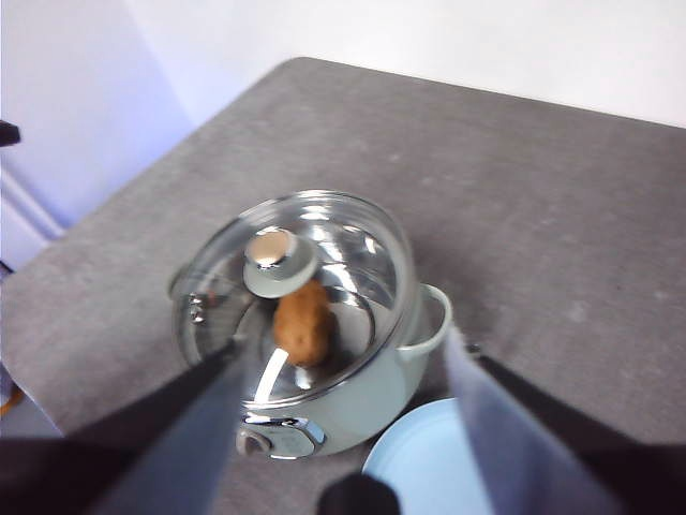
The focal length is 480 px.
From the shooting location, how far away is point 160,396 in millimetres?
93

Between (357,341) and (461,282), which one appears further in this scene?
(461,282)

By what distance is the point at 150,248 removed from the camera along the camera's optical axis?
0.76 meters

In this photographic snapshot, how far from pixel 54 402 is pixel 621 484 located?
0.70 m

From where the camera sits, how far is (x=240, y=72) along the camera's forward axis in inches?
49.71

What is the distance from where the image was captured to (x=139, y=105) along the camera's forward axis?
150.4 cm

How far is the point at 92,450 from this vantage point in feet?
0.22

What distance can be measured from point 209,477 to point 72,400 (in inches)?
23.49

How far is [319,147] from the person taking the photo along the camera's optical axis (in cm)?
82.3

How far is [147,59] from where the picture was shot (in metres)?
1.47

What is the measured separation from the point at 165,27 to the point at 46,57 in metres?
0.32

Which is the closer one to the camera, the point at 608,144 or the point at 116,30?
the point at 608,144

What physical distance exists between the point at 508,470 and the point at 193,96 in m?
1.60

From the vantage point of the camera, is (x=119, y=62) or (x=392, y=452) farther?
(x=119, y=62)

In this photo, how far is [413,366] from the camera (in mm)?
449

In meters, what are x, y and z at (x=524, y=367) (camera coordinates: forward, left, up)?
(0.500, -0.178, -0.115)

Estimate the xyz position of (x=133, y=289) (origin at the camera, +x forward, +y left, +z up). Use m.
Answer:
(0.709, 0.318, -0.048)

